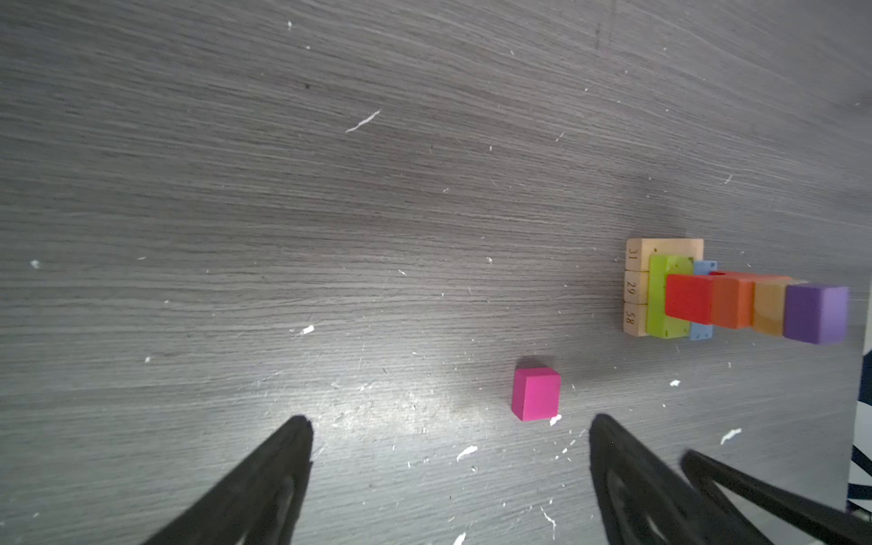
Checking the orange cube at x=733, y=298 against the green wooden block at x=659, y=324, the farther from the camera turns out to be the green wooden block.
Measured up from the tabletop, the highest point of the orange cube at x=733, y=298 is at 7.4 cm.
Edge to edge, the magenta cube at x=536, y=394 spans 3.4 cm.
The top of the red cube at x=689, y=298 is 5.6 cm above the tabletop.
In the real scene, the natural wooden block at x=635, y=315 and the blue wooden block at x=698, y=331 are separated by 4.9 cm, point to point.
